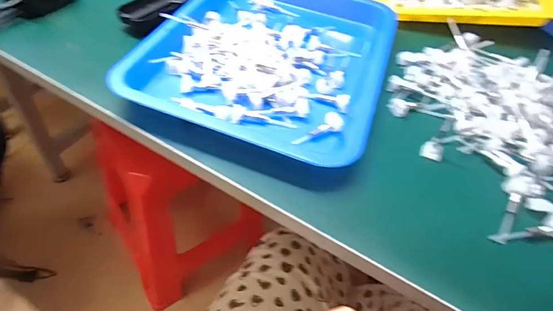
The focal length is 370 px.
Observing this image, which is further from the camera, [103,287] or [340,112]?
[103,287]

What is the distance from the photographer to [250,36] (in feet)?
1.450

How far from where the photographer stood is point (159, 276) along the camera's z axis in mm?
863

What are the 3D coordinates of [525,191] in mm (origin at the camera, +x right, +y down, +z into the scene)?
(227, 32, 358)

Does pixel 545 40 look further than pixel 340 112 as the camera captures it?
Yes

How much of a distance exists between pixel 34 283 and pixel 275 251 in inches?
32.71

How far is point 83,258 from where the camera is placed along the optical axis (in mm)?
1068

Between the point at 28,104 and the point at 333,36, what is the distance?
920mm

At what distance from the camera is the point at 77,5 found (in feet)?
1.658

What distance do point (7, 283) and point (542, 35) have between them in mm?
1285

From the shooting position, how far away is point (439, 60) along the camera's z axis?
461mm

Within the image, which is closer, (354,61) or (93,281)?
(354,61)

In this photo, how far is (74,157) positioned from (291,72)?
1056mm

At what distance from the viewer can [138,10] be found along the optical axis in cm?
46.7

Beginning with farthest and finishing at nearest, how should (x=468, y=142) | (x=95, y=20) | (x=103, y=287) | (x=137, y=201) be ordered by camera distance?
1. (x=103, y=287)
2. (x=137, y=201)
3. (x=95, y=20)
4. (x=468, y=142)

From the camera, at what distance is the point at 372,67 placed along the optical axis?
43.5 cm

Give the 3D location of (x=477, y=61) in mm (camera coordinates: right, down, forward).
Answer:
(249, -118, 471)

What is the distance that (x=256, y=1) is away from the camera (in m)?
0.528

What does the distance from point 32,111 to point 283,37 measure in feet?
2.921

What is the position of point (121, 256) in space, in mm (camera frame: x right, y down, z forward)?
(-461, 299, 1074)

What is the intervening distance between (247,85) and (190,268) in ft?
2.126

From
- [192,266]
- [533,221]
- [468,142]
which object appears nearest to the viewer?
[533,221]

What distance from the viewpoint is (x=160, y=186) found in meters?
0.674
